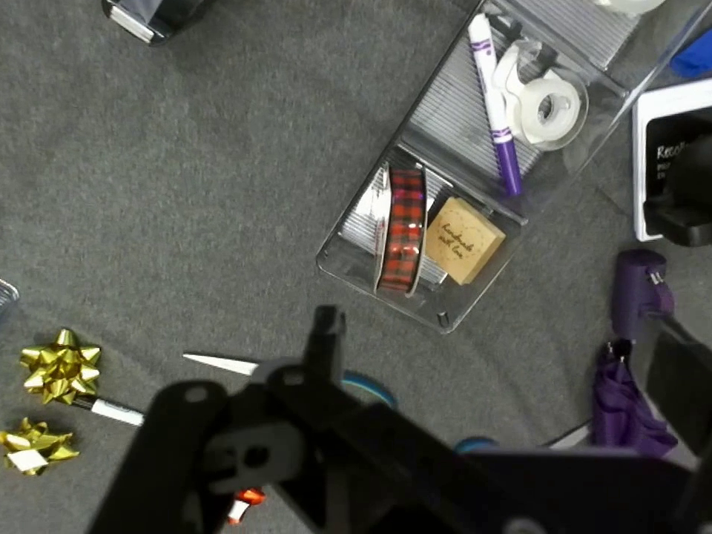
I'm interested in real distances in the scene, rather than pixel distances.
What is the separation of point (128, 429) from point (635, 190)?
0.523 meters

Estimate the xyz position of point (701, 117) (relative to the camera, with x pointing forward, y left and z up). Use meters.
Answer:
(0.394, -0.260, 0.113)

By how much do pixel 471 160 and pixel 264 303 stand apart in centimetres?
22.3

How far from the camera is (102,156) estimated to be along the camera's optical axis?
446 mm

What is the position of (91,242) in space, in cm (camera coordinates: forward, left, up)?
(47.7, 22.2, 2.0)

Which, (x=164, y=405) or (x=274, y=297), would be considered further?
(x=274, y=297)

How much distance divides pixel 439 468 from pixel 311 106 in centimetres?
38.0

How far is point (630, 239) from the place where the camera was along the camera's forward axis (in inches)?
17.91

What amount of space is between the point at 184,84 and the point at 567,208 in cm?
31.9

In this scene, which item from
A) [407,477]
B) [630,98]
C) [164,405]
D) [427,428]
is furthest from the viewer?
[427,428]

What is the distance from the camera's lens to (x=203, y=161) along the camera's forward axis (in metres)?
0.446

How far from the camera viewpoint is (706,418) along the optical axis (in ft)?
0.396

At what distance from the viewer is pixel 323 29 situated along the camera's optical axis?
0.401 meters

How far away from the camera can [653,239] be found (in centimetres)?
45.2

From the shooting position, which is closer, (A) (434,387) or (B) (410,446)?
(B) (410,446)

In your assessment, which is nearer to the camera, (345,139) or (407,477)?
(407,477)

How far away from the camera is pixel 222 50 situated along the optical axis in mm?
410

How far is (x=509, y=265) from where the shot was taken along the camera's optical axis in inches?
18.48

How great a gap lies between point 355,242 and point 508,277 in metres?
0.139

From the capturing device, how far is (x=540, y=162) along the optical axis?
0.421 m

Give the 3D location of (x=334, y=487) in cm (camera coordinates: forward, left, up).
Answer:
(9.7, 0.4, -3.9)

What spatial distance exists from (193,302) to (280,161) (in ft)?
0.511

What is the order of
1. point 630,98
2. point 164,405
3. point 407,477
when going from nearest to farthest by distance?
point 407,477 < point 164,405 < point 630,98
